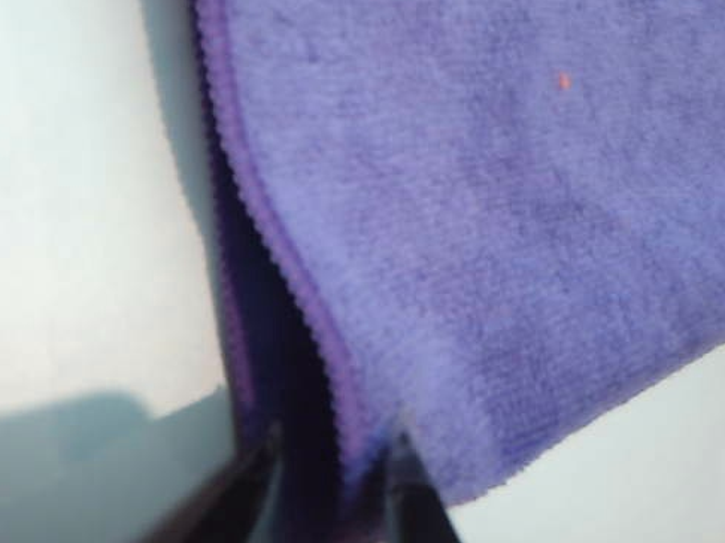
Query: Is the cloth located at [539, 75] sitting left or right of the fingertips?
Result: Right.
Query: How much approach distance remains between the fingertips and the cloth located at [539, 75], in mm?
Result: 83 millimetres.
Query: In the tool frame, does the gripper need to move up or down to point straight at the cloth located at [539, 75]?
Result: Up.
